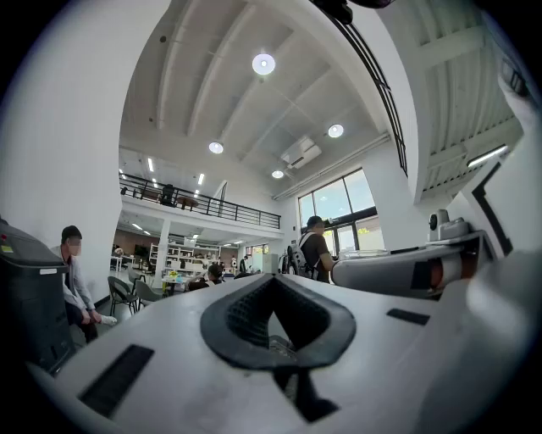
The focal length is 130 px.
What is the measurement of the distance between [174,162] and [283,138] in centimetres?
436.9

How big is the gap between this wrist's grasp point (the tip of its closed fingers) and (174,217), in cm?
465.6

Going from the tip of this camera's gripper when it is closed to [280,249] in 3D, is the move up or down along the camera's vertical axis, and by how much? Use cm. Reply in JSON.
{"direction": "down", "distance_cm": 166.0}

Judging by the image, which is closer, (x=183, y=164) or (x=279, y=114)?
(x=279, y=114)

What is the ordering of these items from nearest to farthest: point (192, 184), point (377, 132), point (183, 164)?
1. point (377, 132)
2. point (183, 164)
3. point (192, 184)

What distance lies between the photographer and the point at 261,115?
3.73m

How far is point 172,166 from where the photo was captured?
15.756 ft

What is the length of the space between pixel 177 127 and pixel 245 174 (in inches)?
139.68

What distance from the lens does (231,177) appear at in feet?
18.54

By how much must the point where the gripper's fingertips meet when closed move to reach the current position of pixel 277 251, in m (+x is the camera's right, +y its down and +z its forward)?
(0.283, 1.786, 6.237)

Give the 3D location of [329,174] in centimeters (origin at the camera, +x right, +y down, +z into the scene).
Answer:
(240.1, -171.8, 495.9)

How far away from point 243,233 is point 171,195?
3.08 m

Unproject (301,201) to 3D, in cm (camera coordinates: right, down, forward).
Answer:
(151.9, -69.7, 629.1)

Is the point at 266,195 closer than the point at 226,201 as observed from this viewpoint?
No

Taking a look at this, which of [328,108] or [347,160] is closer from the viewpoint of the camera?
[328,108]

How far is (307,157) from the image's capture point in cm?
486.7

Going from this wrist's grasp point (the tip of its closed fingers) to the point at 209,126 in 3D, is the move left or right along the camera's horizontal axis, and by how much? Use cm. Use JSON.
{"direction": "left", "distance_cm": 233.5}

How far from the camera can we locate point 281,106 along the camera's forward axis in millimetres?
3406

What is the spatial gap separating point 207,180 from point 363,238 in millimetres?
7249

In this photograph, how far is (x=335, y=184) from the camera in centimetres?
505.4

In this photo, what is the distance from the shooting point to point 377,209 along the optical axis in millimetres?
3378

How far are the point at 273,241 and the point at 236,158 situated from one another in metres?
4.53

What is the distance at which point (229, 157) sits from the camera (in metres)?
5.39

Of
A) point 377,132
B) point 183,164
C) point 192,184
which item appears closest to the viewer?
point 377,132

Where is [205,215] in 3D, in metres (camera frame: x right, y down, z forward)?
(-2.320, 0.019, 4.189)

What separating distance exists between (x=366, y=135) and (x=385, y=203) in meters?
2.58

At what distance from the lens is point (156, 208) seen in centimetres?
320.5
